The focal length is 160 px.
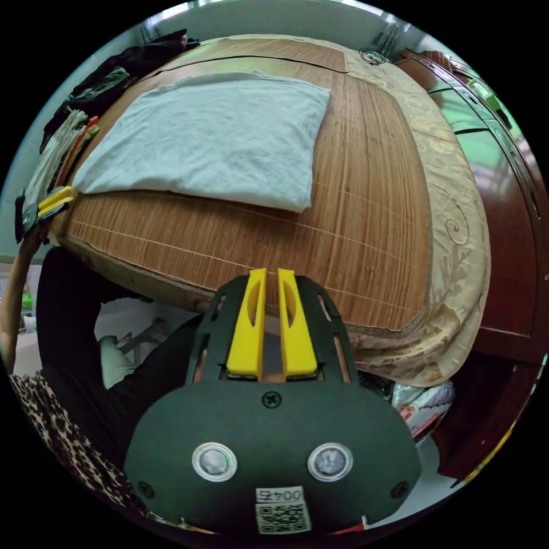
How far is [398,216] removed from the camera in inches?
8.83

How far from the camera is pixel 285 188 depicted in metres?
0.196

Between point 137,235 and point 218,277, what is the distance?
165 mm

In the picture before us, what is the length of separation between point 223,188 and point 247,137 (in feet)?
0.375

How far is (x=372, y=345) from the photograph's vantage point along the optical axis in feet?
0.814

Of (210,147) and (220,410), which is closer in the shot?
(220,410)

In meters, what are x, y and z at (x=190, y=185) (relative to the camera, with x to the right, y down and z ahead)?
(-0.129, -0.138, 0.196)

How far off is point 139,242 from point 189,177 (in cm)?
13.0

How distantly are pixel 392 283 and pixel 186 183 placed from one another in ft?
1.175

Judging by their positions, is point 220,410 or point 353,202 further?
point 353,202

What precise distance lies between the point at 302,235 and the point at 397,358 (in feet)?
1.008

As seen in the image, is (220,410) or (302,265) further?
(302,265)

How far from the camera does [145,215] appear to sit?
0.199 metres

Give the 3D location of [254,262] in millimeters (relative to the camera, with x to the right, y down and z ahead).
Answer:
(-29, -20, 211)

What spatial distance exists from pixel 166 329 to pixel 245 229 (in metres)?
0.938

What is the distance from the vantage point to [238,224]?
0.693ft

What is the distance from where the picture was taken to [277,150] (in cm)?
19.9

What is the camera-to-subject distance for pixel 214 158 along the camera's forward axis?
20.4 cm

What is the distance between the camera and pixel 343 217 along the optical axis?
0.221 meters

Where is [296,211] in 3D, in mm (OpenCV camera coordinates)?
(27, -89, 204)

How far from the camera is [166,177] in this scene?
0.192 metres
